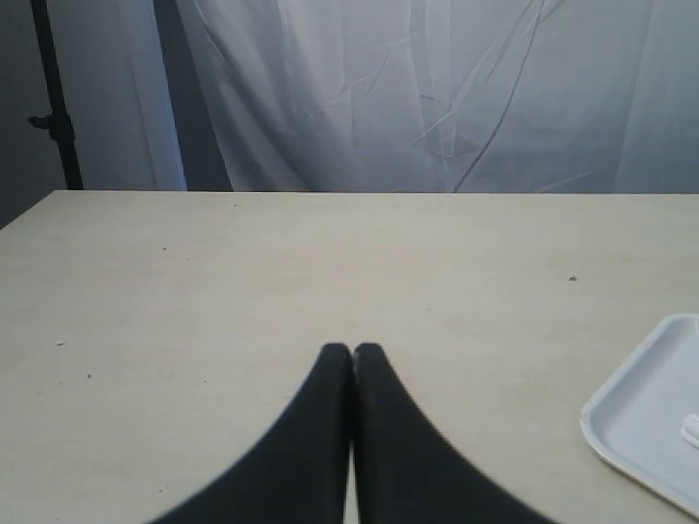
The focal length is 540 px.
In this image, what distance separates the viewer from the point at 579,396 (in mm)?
377

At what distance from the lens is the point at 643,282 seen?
504 millimetres

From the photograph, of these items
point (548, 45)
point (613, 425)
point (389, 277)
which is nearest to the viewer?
point (613, 425)

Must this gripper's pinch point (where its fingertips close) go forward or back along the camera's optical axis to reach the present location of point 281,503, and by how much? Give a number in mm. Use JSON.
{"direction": "back", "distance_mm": 58}

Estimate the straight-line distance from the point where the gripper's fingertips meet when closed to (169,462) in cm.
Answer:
26.7

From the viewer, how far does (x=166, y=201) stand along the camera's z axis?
2.285ft

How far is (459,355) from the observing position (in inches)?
16.50

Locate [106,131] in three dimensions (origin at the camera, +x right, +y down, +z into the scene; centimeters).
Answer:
(-43.9, -19.4, 98.8)

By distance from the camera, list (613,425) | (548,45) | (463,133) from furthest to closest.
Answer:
(463,133)
(548,45)
(613,425)

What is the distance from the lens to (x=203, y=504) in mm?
61

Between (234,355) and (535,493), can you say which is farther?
(234,355)

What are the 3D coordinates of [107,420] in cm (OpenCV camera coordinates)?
(-16.2, 12.4, 36.7)

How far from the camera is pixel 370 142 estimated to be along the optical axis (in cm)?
84.7

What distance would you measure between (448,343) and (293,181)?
567mm

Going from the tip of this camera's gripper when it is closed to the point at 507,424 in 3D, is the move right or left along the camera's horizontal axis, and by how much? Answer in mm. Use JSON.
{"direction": "right", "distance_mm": 104}

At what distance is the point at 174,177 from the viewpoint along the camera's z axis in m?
1.07

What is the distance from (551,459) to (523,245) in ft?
0.92

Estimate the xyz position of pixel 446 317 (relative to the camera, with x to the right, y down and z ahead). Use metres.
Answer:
(0.085, 0.068, 0.464)

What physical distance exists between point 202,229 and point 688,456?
495 mm

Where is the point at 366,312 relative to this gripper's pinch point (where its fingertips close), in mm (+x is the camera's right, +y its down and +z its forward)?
(15, 34, 351)

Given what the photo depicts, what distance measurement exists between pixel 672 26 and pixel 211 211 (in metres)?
0.65

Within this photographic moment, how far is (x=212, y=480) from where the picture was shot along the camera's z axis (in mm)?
324

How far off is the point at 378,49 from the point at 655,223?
429mm

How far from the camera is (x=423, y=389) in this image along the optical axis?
0.39 metres

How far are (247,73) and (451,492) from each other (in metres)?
0.85

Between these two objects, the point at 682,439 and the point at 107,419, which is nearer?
the point at 682,439

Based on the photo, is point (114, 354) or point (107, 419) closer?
point (107, 419)
